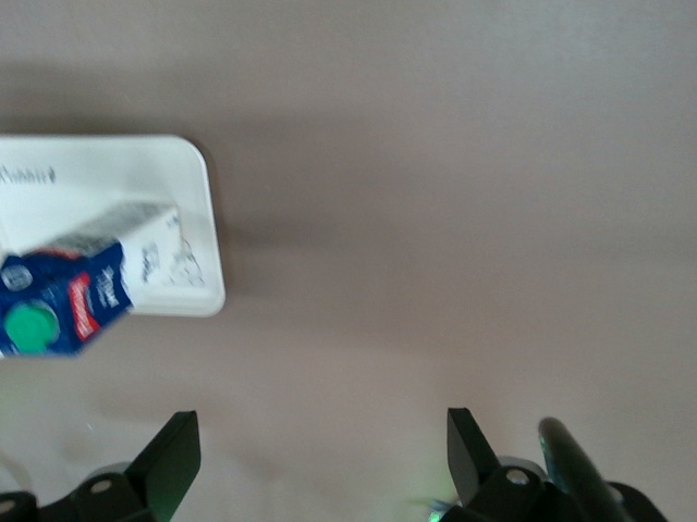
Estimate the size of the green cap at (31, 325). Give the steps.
True size ≈ 3.7 cm
Edge pixels: (18, 305), (46, 347)
Size in the image = √((46 - 18)² + (347 - 305)²) = 50 px
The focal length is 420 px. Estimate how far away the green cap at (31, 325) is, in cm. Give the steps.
Distance = focal length · true size / size in the image = 420 · 3.7 / 50 = 31.1 cm
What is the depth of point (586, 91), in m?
0.393
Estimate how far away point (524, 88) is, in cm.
39.8
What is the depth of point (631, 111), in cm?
39.5
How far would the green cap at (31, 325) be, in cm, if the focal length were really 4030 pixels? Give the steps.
Distance = focal length · true size / size in the image = 4030 · 3.7 / 50 = 298.2 cm
